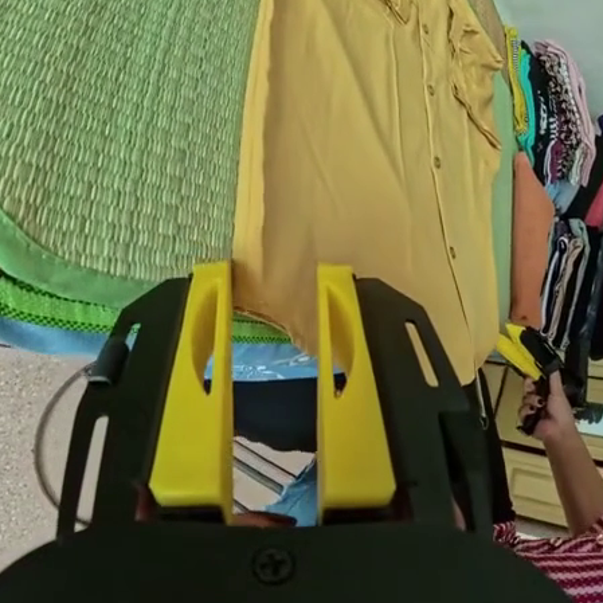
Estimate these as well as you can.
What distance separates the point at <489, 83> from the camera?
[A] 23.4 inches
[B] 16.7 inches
A
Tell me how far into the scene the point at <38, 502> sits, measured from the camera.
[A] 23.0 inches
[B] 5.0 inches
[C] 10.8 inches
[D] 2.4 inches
A
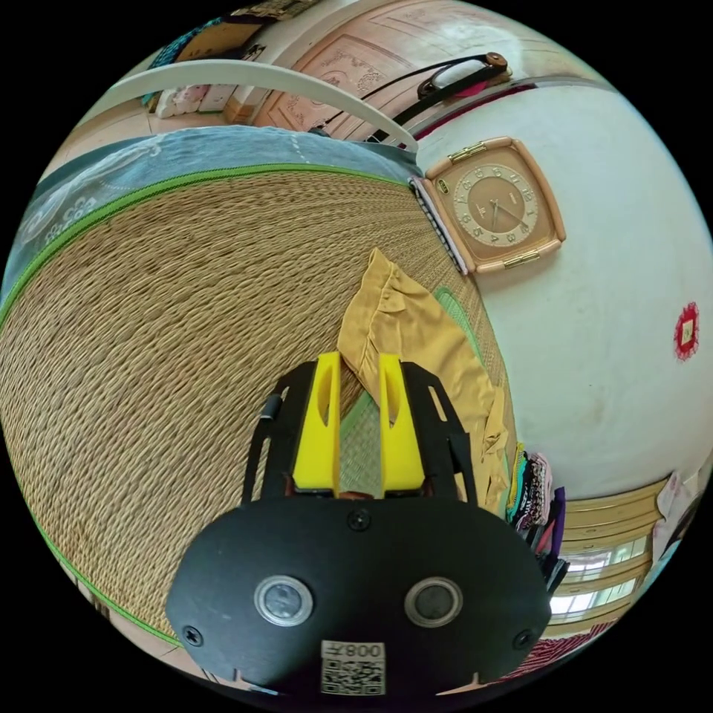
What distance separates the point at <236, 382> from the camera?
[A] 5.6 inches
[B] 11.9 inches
A
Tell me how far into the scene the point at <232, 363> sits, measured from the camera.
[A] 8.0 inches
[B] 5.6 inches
B
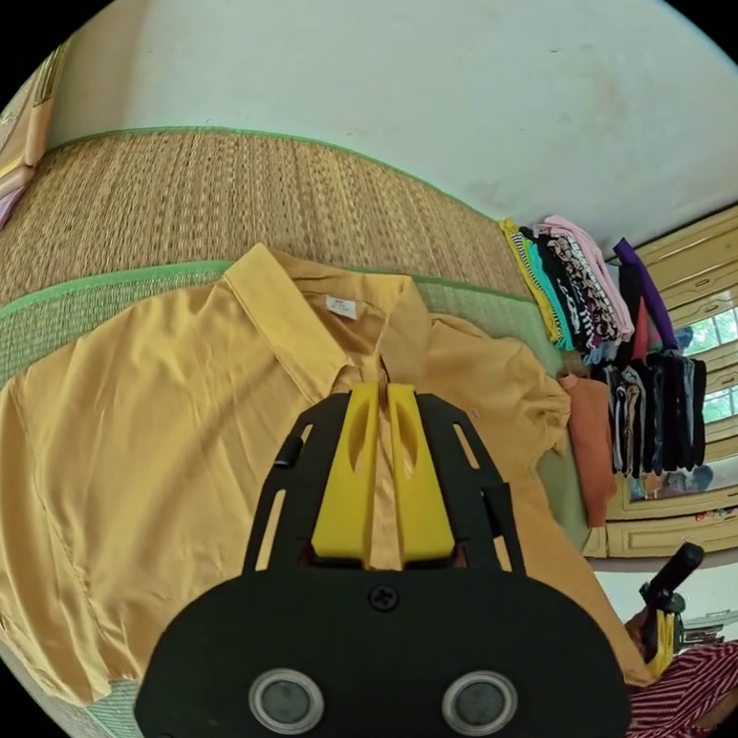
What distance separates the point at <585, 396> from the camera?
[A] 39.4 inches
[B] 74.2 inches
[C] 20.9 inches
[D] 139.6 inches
C
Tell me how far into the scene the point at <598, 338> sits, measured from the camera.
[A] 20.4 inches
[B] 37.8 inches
A
